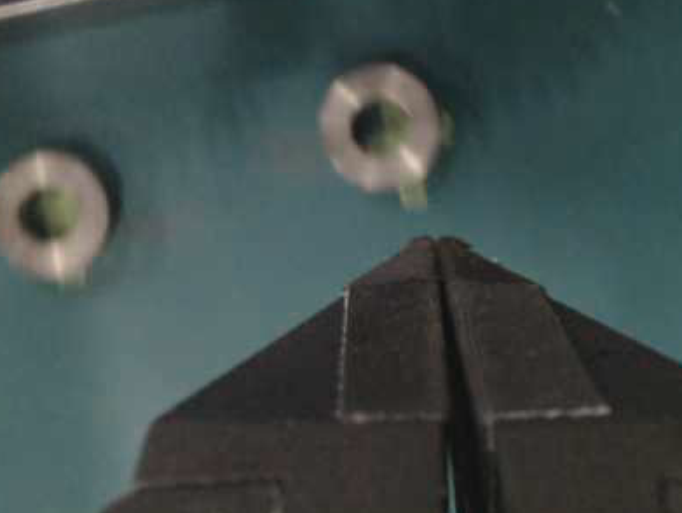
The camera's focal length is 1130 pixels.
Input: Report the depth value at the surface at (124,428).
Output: 24.1 cm or so.
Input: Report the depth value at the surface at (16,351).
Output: 24.2 cm or so.
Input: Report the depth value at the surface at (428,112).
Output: 23.5 cm or so.
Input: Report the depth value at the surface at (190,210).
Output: 23.9 cm or so.
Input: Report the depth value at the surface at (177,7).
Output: 23.8 cm or so.
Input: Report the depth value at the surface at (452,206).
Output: 23.8 cm or so.
